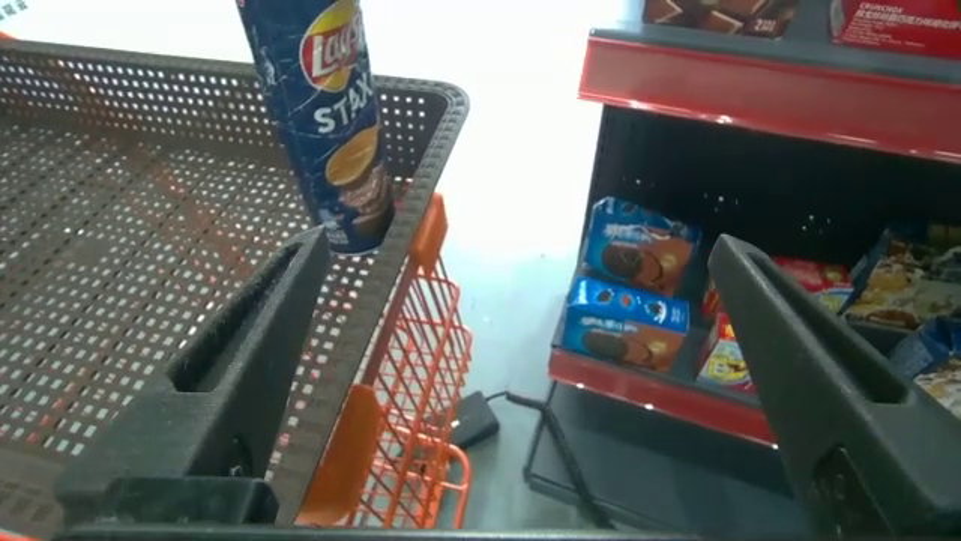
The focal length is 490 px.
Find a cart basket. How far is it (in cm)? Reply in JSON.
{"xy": [120, 226], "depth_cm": 39.3}
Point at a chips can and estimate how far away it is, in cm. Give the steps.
Location: (334, 120)
Edges: (278, 133), (377, 103)
Size in the image = √((377 − 278)² + (133 − 103)²) = 103 px
Physical size ≈ 6.1 cm
Depth = focal length × physical size / size in the image = 490 × 6.1 / 103 = 29.0 cm
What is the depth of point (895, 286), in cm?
58.5
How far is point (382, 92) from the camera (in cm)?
39.1
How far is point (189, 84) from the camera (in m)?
0.428
